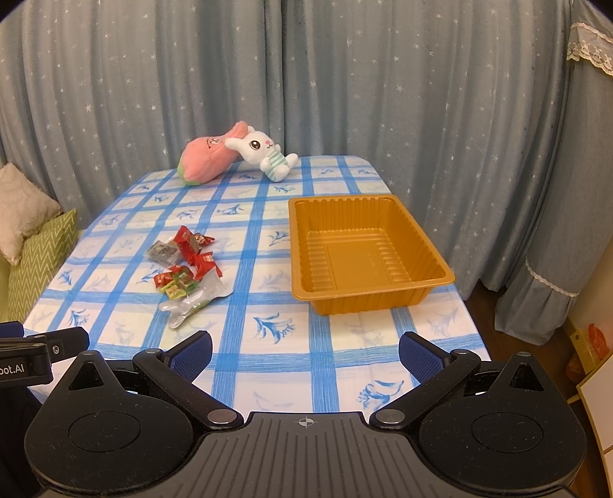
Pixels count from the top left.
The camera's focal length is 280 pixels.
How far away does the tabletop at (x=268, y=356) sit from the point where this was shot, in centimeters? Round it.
~35 cm.
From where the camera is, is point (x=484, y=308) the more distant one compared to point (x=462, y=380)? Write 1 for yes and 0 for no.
1
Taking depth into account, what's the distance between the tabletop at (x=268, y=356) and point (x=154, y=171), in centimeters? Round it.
~91 cm.
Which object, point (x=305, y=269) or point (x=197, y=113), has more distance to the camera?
Point (x=197, y=113).
